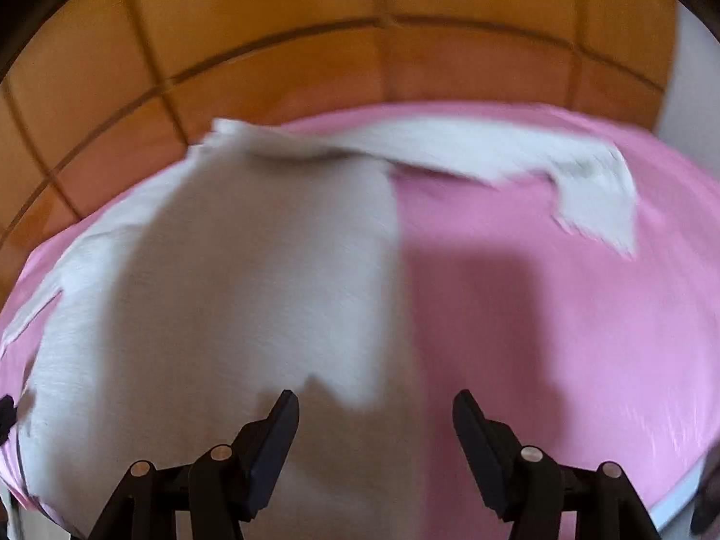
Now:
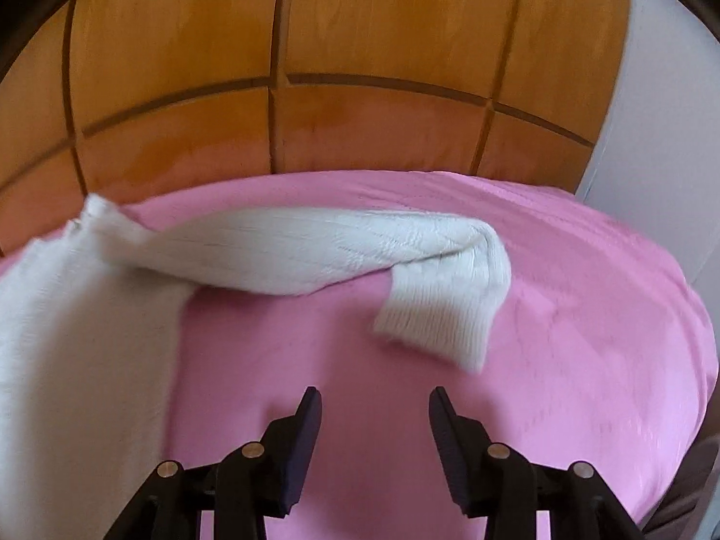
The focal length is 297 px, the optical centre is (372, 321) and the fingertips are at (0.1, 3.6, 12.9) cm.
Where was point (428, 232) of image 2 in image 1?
[571, 144]
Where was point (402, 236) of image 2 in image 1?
[551, 145]
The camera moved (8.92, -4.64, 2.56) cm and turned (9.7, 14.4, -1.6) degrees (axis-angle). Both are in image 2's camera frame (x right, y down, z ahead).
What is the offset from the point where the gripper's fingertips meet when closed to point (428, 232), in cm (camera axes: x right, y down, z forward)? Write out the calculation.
Match in image 1: (571, 144)
Lens distortion: too large to triangulate
Estimated depth: about 23.0 cm
Right of the camera: about 4.6 cm
Down from the camera: about -7.2 cm
Offset = (right, down, depth) - fingertips = (4.6, -7.2, 23.0) - (0.1, 3.6, 12.9) = (4.5, -10.8, 10.1) cm
Is that point where the fingertips would close? no
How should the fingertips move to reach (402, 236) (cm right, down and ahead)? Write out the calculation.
Match in image 1: (551, 145)
Lens distortion: too large to triangulate
Estimated depth: about 22.5 cm
Right of the camera: about 2.4 cm
Down from the camera: about -6.7 cm
Offset = (right, down, depth) - fingertips = (2.4, -6.7, 22.5) - (0.1, 3.6, 12.9) = (2.3, -10.3, 9.6) cm
Is that point where the fingertips would close? no
